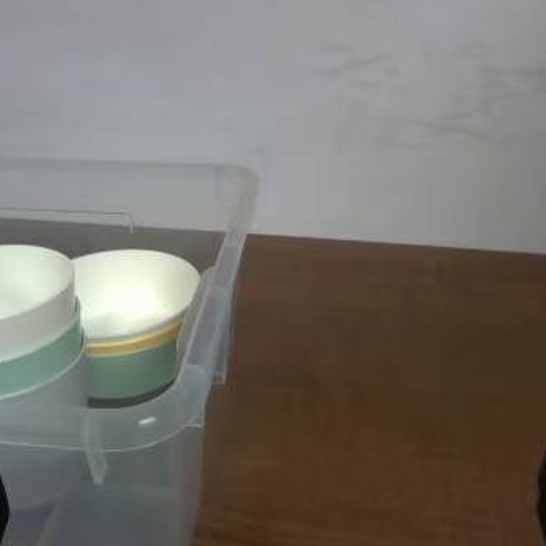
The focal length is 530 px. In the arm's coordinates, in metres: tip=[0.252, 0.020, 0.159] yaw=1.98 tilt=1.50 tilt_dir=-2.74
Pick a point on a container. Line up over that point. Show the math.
Container: at (144, 208)
Going straight down, the gripper lands: below the image
Error right in the image ~ -0.088 m
Error up in the image ~ 0.324 m
Image right, in the arm's axes = (cos(yaw), sin(yaw)) = (cos(1.98), sin(1.98)) = (-0.398, 0.917)
Image up, in the arm's axes = (-sin(yaw), cos(yaw)) = (-0.917, -0.398)
Move = error right * image right + error up * image up = -0.088 * (-0.398, 0.917) + 0.324 * (-0.917, -0.398) = (-0.262, -0.210) m
Goal = tip + move = (0.252, 0.020) + (-0.262, -0.210) = (-0.010, -0.190) m
Distance to move = sqrt((-0.262)**2 + (-0.210)**2) = 0.336 m
Lined up already (within 0.02 m)? 0.336 >= 0.02, so no
